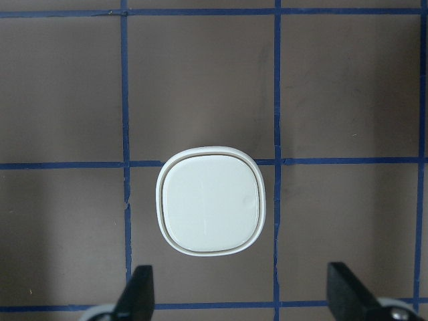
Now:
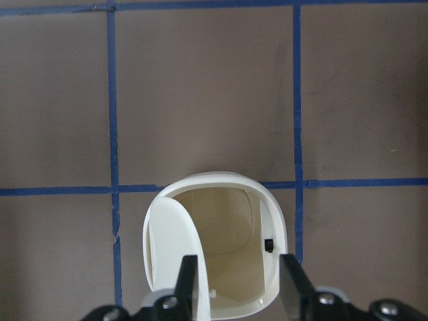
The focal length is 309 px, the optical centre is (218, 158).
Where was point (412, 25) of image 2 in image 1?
[372, 32]
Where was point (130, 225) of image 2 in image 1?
[139, 194]
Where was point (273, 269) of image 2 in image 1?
[253, 220]
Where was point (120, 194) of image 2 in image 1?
[131, 168]
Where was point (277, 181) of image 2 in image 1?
[260, 159]
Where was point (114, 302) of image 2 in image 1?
[124, 258]
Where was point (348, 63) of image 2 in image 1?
[319, 63]
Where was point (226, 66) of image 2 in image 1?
[219, 63]
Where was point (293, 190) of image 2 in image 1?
[273, 166]
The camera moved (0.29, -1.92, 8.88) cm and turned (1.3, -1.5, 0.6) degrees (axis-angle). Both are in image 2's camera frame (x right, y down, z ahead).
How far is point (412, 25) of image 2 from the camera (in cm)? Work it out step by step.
Match in image 1: (372, 32)
Lens distortion: small
With the camera's turn undone = (372, 32) rotated by (-1.3, 1.5, -0.6) degrees = (379, 37)
Disparity in x = 379 - 412 = -33 px
Pixels from centre = 379 - 218 = 161 px
Depth = (focal length * move right - pixels from centre * move ahead) / disparity = (309 * 0.29 - 161 * 8.88) / (-33) = (89.61 - 1429.68) / (-33) = -1340.07 / (-33) = 40.6 cm
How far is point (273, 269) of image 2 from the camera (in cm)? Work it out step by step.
Match in image 1: (253, 220)
Lens distortion: small
With the camera's turn undone = (253, 220) rotated by (-1.3, 1.5, -0.6) degrees = (262, 227)
Disparity in y = 227 - 269 = -42 px
Pixels from centre = 227 - 158 = 69 px
Depth = (focal length * move down - pixels from centre * move ahead) / disparity = (309 * (-1.92) - 69 * 8.88) / (-42) = (-593.28 - 612.72) / (-42) = -1206 / (-42) = 28.7 cm
